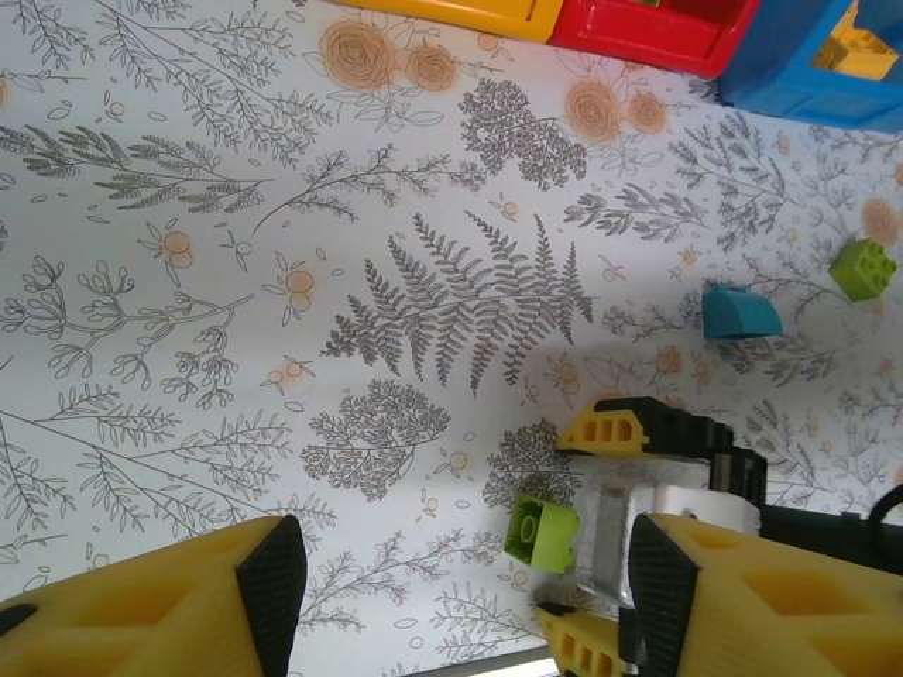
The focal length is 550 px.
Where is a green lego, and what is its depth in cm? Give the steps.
Location: (543, 528)
Edges: (534, 567), (551, 502)
Size in pixels = sqrt((551 - 534)^2 + (567 - 502)^2) = 67 px
Real size ≈ 3.2 cm
Depth = focal length * real size / size in pixels = 550 * 3.2 / 67 = 26.3 cm
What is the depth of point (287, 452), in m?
0.261
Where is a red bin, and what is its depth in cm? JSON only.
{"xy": [692, 35], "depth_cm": 32.4}
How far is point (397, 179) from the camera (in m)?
0.295
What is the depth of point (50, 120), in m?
0.243
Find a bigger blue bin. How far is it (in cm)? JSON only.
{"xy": [772, 78], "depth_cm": 32.5}
